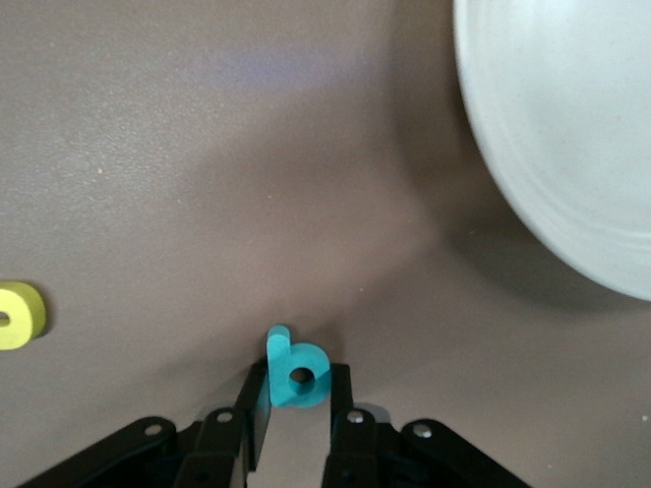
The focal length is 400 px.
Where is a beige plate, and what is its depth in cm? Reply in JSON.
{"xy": [570, 153], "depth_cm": 14.0}
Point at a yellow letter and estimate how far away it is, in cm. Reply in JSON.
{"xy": [18, 316], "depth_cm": 13.7}
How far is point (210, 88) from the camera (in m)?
0.132
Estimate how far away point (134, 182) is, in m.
0.137
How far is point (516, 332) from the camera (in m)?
0.164
